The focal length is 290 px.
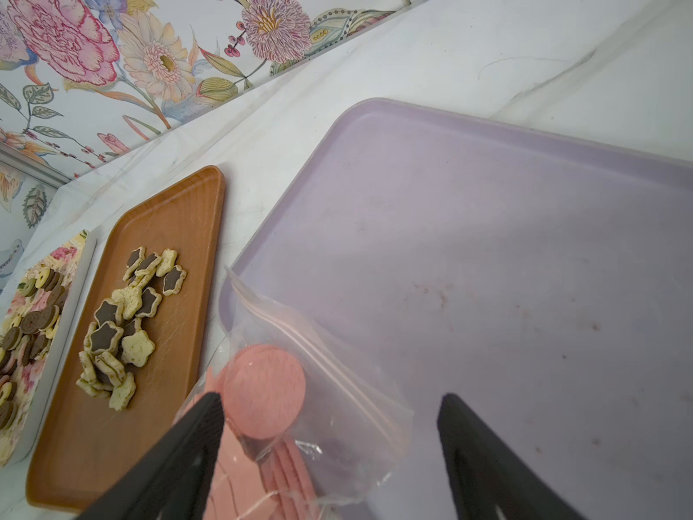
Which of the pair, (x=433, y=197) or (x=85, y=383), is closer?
(x=433, y=197)

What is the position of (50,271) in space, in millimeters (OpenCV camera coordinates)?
(-464, 17, 428)

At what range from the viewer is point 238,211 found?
11.81 inches

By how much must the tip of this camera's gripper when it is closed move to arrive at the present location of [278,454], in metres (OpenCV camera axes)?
(-0.028, 0.040, 0.046)

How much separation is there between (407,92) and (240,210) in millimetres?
193

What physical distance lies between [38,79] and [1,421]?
484 millimetres

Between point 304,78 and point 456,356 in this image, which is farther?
point 304,78

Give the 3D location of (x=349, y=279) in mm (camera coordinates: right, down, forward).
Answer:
(1, 12, 205)

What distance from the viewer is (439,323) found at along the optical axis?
0.553 ft

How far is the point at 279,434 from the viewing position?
142 mm

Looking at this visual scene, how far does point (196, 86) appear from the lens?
17.02 inches

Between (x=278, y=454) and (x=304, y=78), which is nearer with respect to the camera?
(x=278, y=454)

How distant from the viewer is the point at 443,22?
0.265 metres

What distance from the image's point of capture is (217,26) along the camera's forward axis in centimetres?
35.4

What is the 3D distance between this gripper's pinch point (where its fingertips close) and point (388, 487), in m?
0.085

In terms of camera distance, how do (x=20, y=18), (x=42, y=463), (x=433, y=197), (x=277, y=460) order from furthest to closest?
(x=20, y=18)
(x=42, y=463)
(x=433, y=197)
(x=277, y=460)

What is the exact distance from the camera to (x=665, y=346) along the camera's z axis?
128mm

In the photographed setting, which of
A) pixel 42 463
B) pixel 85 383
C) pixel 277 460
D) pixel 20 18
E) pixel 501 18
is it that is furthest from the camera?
pixel 20 18

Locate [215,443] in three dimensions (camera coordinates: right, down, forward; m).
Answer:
(-0.042, 0.054, 0.092)

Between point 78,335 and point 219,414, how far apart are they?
0.375m

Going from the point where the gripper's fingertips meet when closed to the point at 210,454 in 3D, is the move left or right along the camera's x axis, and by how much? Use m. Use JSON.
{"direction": "left", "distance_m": 0.037}

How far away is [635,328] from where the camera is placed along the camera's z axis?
5.26 inches

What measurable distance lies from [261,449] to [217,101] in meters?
0.485

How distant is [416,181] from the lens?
0.209 metres

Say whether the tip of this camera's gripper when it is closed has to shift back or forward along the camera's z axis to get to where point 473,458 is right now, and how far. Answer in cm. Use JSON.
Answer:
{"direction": "back", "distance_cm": 1.7}

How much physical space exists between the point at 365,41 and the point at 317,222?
0.692ft

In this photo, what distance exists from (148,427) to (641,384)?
1.050 ft
